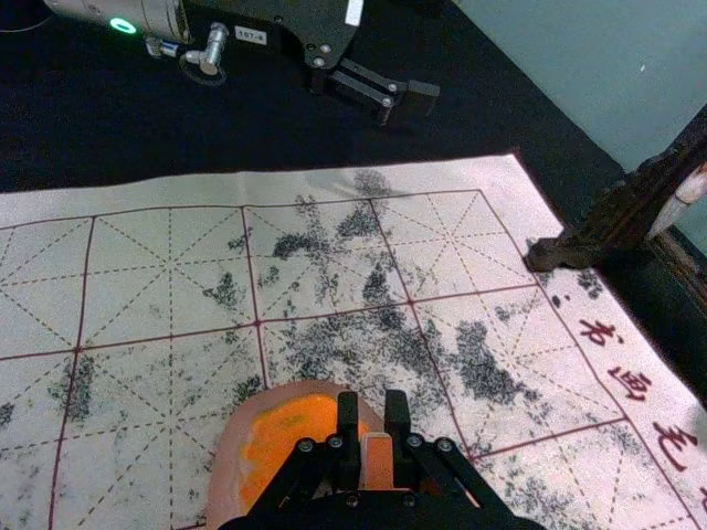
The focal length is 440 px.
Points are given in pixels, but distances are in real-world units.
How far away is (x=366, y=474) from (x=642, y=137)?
15.90 inches

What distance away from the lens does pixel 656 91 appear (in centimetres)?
37.0

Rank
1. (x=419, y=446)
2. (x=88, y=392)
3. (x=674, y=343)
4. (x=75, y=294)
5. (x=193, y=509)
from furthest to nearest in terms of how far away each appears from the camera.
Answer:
(x=674, y=343), (x=75, y=294), (x=88, y=392), (x=193, y=509), (x=419, y=446)

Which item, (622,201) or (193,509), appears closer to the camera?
(193,509)

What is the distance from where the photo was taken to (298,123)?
0.391 metres

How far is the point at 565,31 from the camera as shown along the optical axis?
454mm

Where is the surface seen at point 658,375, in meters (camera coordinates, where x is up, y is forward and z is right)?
(-0.069, 0.268, 0.191)

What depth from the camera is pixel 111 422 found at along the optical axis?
215mm

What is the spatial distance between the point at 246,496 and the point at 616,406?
210mm

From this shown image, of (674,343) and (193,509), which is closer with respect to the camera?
(193,509)

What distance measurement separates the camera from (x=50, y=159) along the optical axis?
1.064 feet

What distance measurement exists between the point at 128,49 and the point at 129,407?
0.375 m

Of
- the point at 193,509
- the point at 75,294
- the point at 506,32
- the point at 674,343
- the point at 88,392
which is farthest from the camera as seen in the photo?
the point at 506,32

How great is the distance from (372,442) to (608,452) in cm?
17.1

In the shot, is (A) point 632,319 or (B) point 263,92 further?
(B) point 263,92

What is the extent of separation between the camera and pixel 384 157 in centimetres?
37.6

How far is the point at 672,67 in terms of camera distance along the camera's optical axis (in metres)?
0.356

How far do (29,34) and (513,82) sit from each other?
50.7 centimetres

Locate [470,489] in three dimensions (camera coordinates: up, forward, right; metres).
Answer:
(-0.061, 0.118, 0.033)

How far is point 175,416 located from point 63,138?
25.5 centimetres

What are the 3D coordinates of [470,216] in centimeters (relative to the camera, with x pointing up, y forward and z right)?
(3.8, 34.2, 9.4)

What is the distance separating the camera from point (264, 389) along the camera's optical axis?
23.6 cm

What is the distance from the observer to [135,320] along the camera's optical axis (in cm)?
25.1
